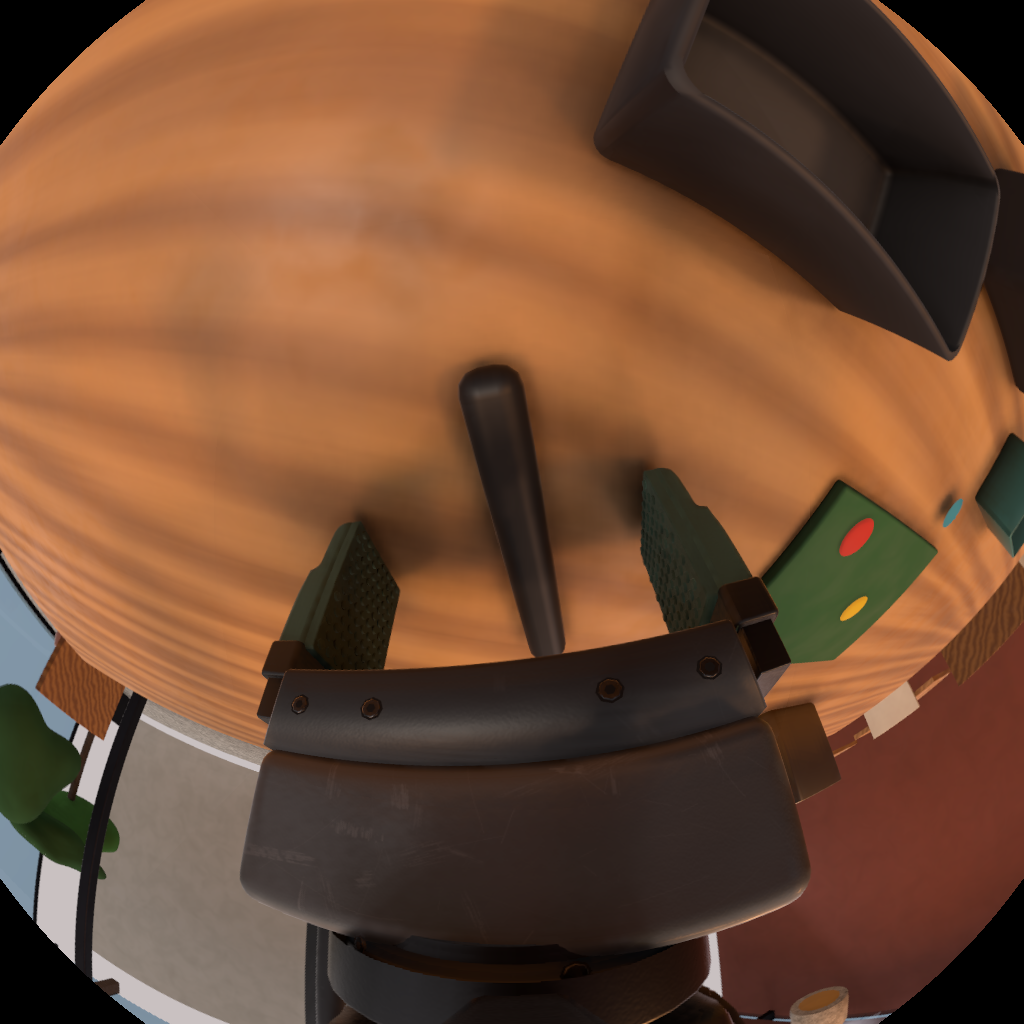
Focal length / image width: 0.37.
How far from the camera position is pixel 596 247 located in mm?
80

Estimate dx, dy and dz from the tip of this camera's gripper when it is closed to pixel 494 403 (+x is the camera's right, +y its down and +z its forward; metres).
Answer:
(-0.003, -0.037, -0.038)

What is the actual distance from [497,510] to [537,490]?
14mm

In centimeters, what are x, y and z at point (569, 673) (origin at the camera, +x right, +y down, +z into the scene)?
(1.0, 2.8, 6.1)

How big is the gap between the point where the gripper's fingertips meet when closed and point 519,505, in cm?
2.1

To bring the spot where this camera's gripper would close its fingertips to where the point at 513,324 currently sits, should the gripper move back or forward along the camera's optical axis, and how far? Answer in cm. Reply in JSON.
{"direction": "back", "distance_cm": 3.8}

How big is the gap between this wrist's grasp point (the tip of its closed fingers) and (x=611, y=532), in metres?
0.04

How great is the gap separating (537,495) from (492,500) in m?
0.01

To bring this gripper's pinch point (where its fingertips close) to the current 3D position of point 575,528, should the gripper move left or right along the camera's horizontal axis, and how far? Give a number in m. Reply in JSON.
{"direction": "right", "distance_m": 0.025}

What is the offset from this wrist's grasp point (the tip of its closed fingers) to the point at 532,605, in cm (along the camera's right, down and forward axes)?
(1.0, 2.7, 1.3)

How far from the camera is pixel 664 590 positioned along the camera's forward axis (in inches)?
4.21

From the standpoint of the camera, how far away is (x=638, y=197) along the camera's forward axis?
7.0cm

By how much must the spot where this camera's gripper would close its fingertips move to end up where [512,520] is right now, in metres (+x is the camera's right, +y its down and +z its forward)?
(0.002, -0.007, -0.014)

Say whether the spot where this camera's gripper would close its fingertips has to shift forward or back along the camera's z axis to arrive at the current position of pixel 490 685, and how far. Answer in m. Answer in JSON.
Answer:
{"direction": "back", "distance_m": 0.069}

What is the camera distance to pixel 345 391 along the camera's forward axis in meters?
0.10

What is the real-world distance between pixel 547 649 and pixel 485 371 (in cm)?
12.5

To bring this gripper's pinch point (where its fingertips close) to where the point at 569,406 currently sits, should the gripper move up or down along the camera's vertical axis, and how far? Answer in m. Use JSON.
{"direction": "up", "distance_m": 0.041}

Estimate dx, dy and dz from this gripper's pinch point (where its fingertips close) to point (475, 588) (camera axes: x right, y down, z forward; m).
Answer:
(-0.014, 0.023, 0.027)

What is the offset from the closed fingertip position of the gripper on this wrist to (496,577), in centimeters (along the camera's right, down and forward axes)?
(-0.5, 1.8, 2.3)

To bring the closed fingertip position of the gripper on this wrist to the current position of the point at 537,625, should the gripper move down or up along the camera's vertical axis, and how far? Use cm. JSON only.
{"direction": "down", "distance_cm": 3.8}
